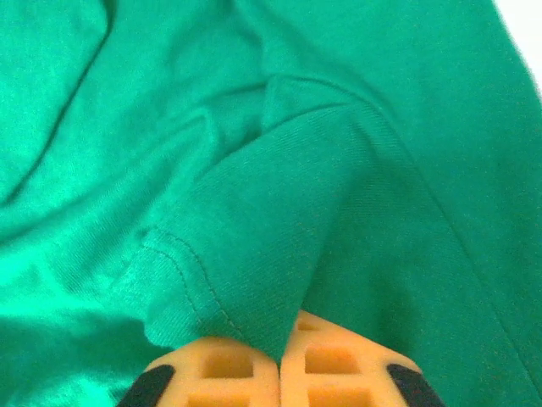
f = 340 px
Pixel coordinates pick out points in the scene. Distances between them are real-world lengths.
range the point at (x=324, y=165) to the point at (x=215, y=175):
3.2 centimeters
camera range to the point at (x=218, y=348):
7.0 centimeters
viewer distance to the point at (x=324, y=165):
10.0 centimeters
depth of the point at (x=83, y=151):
11.3 centimeters
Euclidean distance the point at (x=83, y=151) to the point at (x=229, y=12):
6.8 centimeters
